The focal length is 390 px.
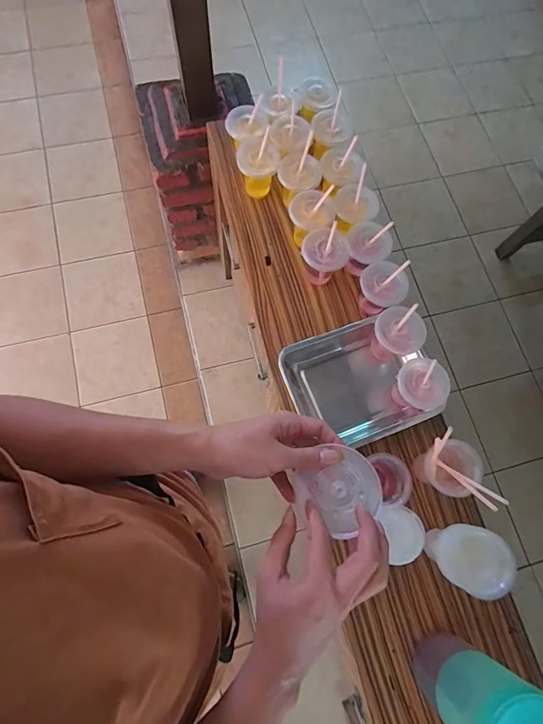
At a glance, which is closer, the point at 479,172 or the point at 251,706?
the point at 251,706

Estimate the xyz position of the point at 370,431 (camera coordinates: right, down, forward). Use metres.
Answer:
(0.187, 0.132, 0.735)

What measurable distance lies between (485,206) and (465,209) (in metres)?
0.109

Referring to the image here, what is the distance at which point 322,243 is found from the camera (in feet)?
2.477

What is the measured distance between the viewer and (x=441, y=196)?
5.313 feet

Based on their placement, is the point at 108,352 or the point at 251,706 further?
the point at 108,352

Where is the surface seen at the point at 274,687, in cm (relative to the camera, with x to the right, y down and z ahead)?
(0.3, 28.2, 33.8)

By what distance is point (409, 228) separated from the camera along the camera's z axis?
5.047 feet

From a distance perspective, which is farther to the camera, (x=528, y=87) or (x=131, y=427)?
(x=528, y=87)

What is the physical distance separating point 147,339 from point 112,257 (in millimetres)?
393

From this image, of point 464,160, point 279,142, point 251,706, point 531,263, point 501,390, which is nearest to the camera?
point 251,706

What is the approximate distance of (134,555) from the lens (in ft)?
1.025

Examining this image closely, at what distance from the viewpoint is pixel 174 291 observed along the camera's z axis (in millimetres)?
1511

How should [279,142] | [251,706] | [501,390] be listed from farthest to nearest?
[501,390]
[279,142]
[251,706]

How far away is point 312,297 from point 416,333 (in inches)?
9.06

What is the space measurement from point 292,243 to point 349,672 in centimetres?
118.6

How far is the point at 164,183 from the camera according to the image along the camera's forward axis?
3.565ft

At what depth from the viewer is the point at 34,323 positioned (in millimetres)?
1491

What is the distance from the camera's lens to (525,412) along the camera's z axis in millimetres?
1399

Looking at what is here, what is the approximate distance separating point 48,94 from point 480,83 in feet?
6.561

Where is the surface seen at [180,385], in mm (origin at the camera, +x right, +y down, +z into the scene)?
(-337, 86, 1449)

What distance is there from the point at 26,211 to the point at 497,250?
1887 millimetres

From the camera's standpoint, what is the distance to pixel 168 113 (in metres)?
1.058
